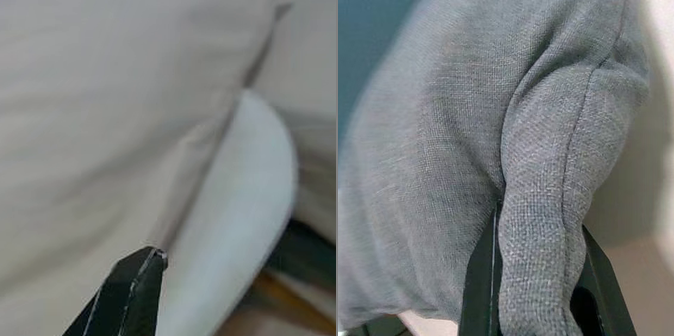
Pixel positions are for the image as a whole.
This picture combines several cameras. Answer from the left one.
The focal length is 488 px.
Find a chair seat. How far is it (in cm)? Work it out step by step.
Location: (234, 213)
Opposite edges: (176, 239), (255, 276)
Size in pixels = sqrt((255 - 176)^2 + (276 - 239)^2) = 87 px
Physical size: about 7.2 cm
Depth = focal length * physical size / size in pixels = 488 * 7.2 / 87 = 40.4 cm
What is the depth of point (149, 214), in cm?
36.9
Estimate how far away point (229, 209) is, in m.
0.42
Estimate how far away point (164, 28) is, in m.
0.41
